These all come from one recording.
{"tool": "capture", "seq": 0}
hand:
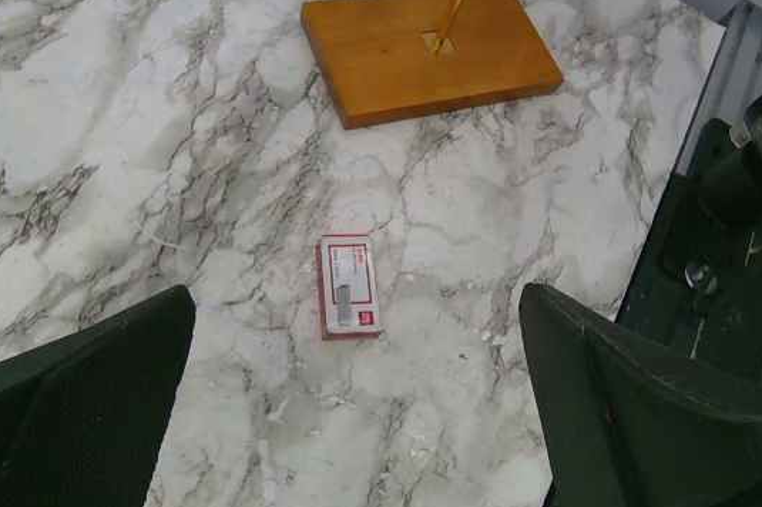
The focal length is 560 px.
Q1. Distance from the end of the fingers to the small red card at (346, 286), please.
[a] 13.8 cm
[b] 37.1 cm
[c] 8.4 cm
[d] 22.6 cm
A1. [d]

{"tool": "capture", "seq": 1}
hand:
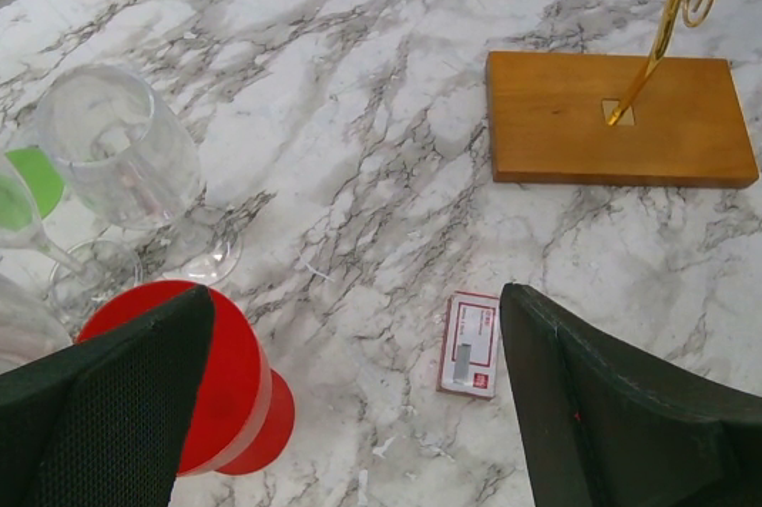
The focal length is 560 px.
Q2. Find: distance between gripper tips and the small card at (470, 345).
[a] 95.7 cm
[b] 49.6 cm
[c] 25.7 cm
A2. [c]

